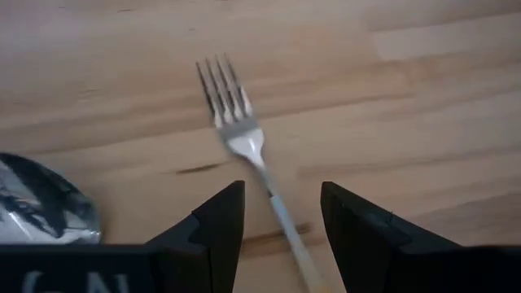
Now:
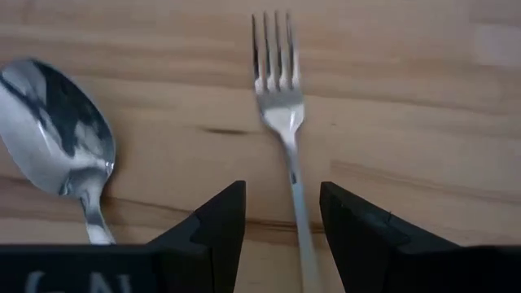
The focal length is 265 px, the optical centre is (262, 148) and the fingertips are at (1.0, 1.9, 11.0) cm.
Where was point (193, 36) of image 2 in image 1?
[148, 92]
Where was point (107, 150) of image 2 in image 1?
[92, 218]
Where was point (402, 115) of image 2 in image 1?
[342, 115]
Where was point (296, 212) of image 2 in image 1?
[282, 220]
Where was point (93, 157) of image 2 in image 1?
[76, 231]
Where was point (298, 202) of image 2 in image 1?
[281, 212]
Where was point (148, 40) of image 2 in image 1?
[107, 105]
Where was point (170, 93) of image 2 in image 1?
[140, 148]
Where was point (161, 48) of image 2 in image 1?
[121, 110]
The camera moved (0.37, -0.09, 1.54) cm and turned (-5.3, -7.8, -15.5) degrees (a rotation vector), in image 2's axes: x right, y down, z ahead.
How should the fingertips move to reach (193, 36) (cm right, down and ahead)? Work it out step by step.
Match in image 1: (148, 92)
Lens distortion: small
Corrected for the turn = (148, 92) rotated by (5.3, 7.8, 15.5) degrees = (207, 46)
Shift in x = 207 - 193 = 14 px
Pixels from centre = 207 - 262 = -55 px
Depth = (focal length × move right - pixels from centre × move ahead) / shift = (265 × 0.37 - (-55) × 1.54) / 14 = (98.05 - (-84.7)) / 14 = 182.75 / 14 = 13.1 cm
Right of the camera = (x - centre x) × depth / focal length = (193 - 262) × 13.1 / 265 = -3.4 cm
Down from the camera = (y - centre y) × depth / focal length = (36 - 148) × 13.1 / 265 = -5.5 cm
Offset = (right, down, depth) - fingertips = (-3.4, -5.5, 13.1) - (1.0, 1.9, 11.0) = (-4.4, -7.4, 2.1) cm
Is that point where the fingertips would close? no
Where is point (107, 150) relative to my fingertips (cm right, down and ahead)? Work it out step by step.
Match in image 1: (92, 218)
Lens distortion: small
Corrected for the turn = (92, 218) rotated by (5.3, 7.8, 15.5) degrees = (132, 149)
Shift in x = 132 - 107 = 25 px
Pixels from centre = 132 - 262 = -130 px
Depth = (focal length × move right - pixels from centre × move ahead) / shift = (265 × 0.37 - (-130) × 1.54) / 25 = (98.05 - (-200.2)) / 25 = 298.25 / 25 = 11.9 cm
Right of the camera = (x - centre x) × depth / focal length = (107 - 262) × 11.9 / 265 = -7.0 cm
Down from the camera = (y - centre y) × depth / focal length = (150 - 148) × 11.9 / 265 = 0.1 cm
Offset = (right, down, depth) - fingertips = (-7.0, 0.1, 11.9) - (1.0, 1.9, 11.0) = (-8.0, -1.8, 0.9) cm
Is that point where the fingertips would close? no
